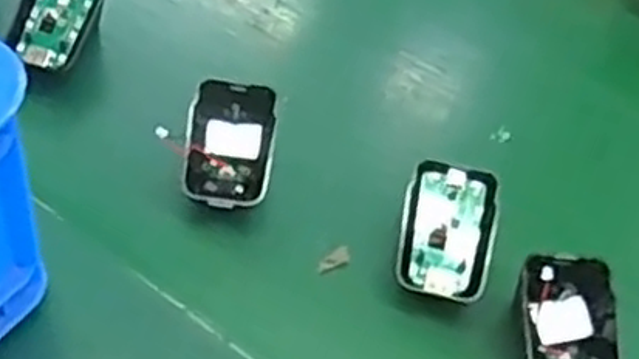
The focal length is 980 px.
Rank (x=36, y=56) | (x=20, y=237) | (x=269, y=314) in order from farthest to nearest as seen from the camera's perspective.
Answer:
(x=36, y=56), (x=269, y=314), (x=20, y=237)

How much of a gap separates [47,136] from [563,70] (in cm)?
64.1

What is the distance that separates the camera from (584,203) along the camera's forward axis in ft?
3.257

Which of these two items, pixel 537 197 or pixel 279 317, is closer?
pixel 279 317

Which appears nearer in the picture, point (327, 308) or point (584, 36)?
point (327, 308)

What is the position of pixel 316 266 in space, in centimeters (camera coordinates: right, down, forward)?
(-0.2, 4.4, 49.3)

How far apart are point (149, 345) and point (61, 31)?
20.9cm

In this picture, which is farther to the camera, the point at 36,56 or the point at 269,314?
the point at 36,56

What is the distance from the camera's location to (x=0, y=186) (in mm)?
374

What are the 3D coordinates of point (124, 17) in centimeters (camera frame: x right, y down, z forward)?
(-12.0, -10.0, 59.8)

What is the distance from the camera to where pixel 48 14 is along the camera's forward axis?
1.812 ft

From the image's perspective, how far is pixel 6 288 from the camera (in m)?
0.421

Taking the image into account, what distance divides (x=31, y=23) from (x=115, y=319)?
0.204 metres

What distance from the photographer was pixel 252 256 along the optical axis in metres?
0.491

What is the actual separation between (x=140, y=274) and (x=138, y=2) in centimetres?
21.8

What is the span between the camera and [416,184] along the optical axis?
1.615 feet

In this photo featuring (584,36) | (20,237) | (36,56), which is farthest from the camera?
(584,36)

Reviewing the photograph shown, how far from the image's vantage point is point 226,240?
49.5 centimetres

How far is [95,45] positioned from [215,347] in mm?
225

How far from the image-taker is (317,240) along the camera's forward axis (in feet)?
1.652

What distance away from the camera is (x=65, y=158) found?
1.635 feet

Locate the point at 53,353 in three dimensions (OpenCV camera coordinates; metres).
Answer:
(-0.115, 0.076, 0.415)

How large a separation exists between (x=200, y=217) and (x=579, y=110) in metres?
0.593
